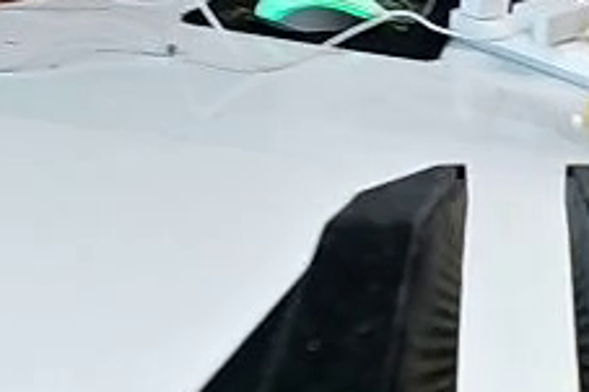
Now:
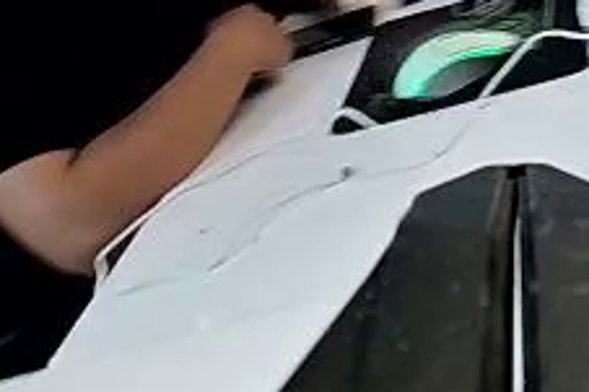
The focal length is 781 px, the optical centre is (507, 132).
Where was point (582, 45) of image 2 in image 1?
[439, 40]
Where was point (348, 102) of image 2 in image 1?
[211, 2]
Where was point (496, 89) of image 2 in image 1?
[344, 43]
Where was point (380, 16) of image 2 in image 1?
out of view
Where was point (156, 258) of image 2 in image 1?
out of view
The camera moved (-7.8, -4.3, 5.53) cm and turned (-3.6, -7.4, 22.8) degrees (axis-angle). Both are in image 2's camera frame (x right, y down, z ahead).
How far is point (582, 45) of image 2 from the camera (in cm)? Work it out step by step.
Match in image 1: (439, 40)
Lens distortion: small
Without the rotation = (439, 40) rotated by (3.6, 7.4, -22.8) degrees = (497, 6)
Shift in x = 497 − 582 = -85 px
Pixels from centre = 497 − 507 = -10 px
Depth = (focal length × move right − pixels from centre × move ahead) ÷ shift = (781 × (-7.8) − (-10) × 5.53) ÷ (-85) = (-6091.8 − (-55.3)) ÷ (-85) = -6036.5 ÷ (-85) = 71.0 cm
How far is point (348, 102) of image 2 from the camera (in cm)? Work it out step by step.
Match in image 1: (211, 2)
Lens distortion: small
Without the rotation = (211, 2) rotated by (3.6, 7.4, -22.8) degrees = (282, 61)
Shift in x = 282 − 348 = -66 px
Pixels from centre = 282 − 507 = -225 px
Depth = (focal length × move right − pixels from centre × move ahead) ÷ shift = (781 × (-7.8) − (-225) × 5.53) ÷ (-66) = (-6091.8 − (-1244.25)) ÷ (-66) = -4847.55 ÷ (-66) = 73.4 cm
